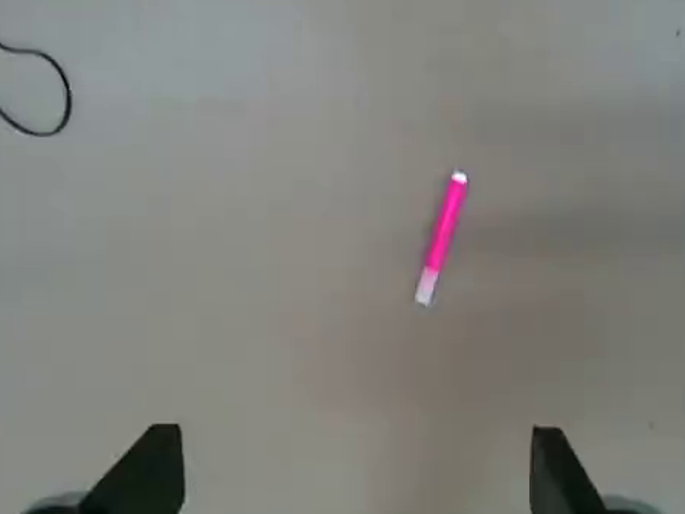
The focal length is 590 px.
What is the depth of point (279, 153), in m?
0.56
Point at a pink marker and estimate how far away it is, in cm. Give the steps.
Position in the image: (441, 240)
Endpoints: (420, 304), (462, 172)
Size in pixels = √((462 − 420)² + (304 − 172)²) = 139 px
True size ≈ 13.7 cm
Depth = focal length × true size / size in pixels = 590 × 13.7 / 139 = 58.2 cm
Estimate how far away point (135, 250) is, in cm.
58.0
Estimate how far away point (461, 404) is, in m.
0.63
